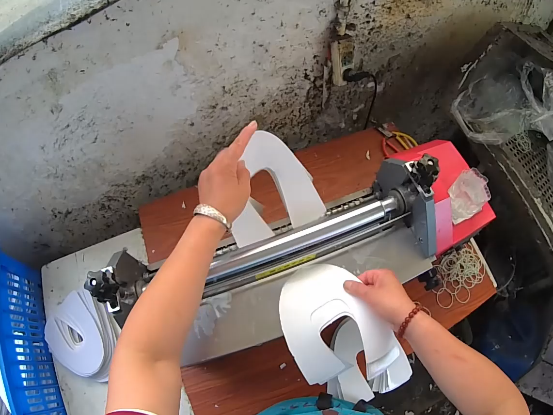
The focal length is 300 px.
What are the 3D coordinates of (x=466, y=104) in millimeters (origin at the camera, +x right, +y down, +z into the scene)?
(594, -316, 749)

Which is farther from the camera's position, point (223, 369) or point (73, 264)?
point (73, 264)

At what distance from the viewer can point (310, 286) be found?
1.498ft

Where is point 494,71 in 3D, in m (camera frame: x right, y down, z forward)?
(0.735, -0.451, 0.720)

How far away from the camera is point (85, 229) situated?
87.9cm

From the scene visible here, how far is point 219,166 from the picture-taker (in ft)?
1.310

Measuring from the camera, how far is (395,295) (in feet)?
1.229

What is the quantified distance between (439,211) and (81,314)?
0.825 meters

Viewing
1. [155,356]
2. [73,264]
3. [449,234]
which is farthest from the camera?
[73,264]

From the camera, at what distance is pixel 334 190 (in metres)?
0.776

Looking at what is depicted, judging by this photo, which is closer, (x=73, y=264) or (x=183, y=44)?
(x=183, y=44)

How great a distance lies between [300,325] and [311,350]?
4.7 centimetres

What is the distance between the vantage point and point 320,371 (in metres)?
0.430

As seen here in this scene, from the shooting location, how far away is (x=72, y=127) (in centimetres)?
55.1

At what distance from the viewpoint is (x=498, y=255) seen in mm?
1083

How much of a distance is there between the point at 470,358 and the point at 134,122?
792 mm

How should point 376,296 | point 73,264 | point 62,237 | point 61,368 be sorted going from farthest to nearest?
point 62,237 > point 73,264 > point 61,368 > point 376,296

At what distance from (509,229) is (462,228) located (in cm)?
98.6

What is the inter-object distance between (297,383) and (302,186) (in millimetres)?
419

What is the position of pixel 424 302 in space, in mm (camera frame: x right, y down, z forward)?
(360, 229, 632)

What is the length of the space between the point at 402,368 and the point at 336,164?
21.83 inches

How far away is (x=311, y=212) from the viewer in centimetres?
51.3

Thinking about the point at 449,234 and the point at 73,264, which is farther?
the point at 73,264
